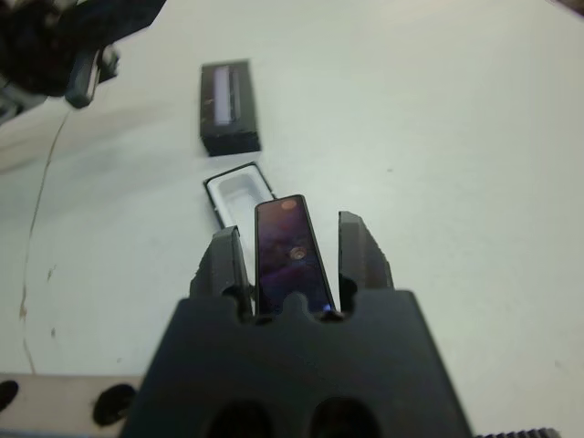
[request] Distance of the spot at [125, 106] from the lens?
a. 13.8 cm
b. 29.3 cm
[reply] b.
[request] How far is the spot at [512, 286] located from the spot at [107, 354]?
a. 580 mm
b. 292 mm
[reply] b.
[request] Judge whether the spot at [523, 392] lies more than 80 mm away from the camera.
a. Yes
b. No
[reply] a.
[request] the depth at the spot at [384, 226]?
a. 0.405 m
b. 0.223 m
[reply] b.
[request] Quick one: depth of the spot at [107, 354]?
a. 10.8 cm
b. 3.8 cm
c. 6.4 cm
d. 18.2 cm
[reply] d.
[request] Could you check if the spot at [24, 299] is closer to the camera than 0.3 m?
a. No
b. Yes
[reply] b.
